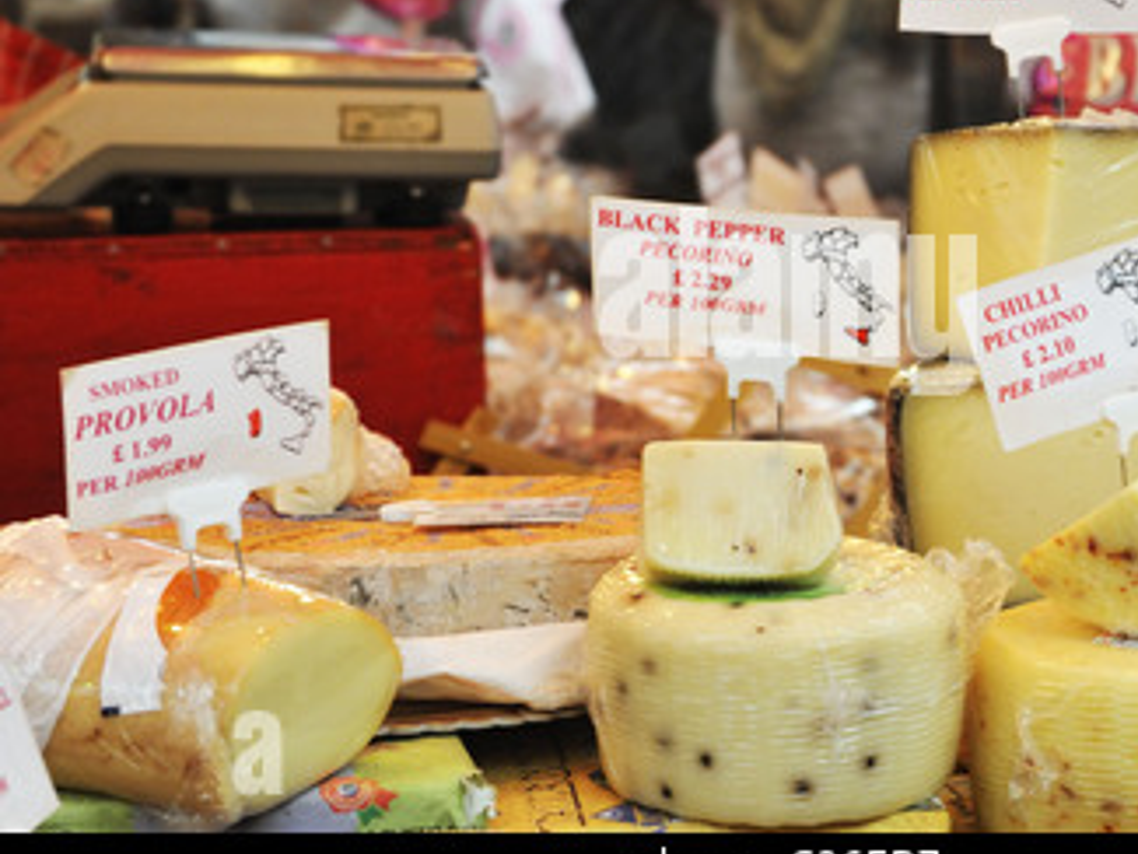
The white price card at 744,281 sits 4.2 feet from the camera.
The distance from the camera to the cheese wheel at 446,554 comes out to 4.3 feet.
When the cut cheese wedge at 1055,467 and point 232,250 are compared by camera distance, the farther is point 232,250.
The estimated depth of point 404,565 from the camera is 4.3 feet.
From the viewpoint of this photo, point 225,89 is 6.3 feet away.
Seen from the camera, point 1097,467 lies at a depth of 4.5 feet.
